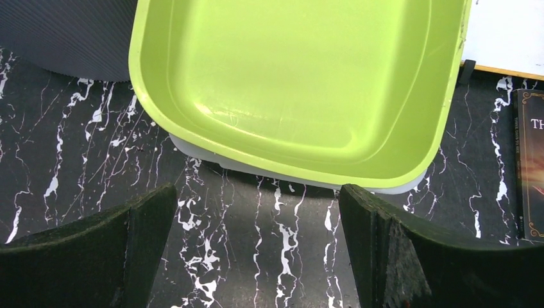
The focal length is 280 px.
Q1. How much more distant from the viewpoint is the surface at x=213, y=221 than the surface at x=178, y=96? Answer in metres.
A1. about 0.092 metres

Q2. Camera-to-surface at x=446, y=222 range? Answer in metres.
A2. about 0.367 metres

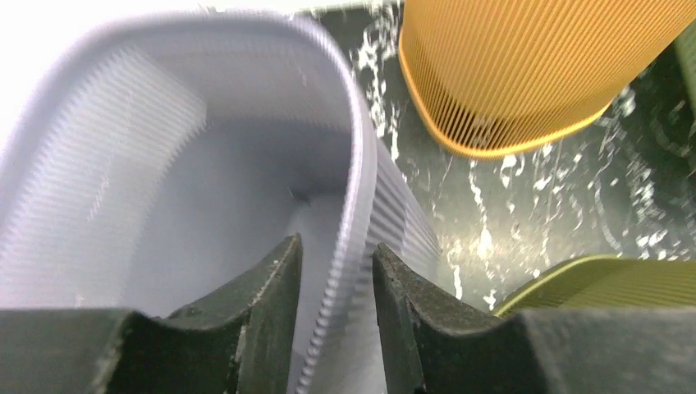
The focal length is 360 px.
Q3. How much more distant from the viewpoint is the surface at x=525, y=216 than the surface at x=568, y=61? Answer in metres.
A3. about 0.157 metres

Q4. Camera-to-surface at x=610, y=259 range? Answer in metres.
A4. about 0.386 metres

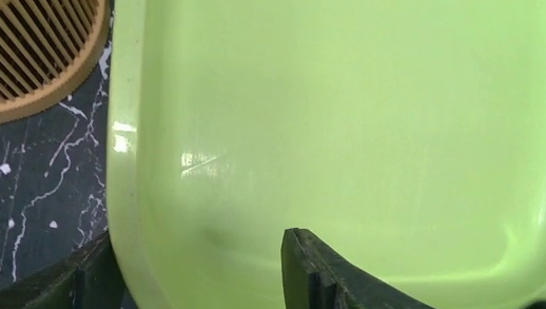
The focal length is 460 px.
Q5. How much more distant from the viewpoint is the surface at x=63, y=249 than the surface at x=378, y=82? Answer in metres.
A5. about 0.041 metres

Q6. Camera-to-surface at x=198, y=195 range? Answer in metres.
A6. about 0.200 metres

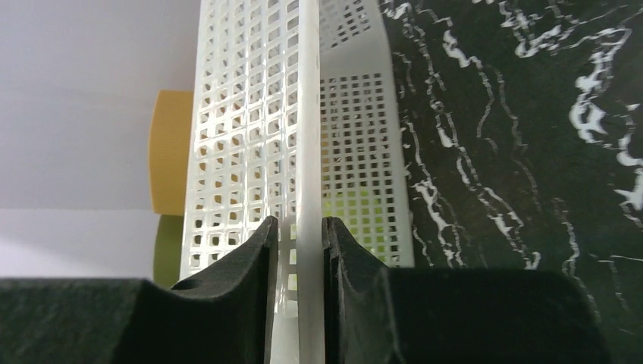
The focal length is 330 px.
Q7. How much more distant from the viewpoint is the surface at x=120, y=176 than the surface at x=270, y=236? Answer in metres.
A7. about 0.758 metres

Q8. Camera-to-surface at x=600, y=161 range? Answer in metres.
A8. about 0.191 metres

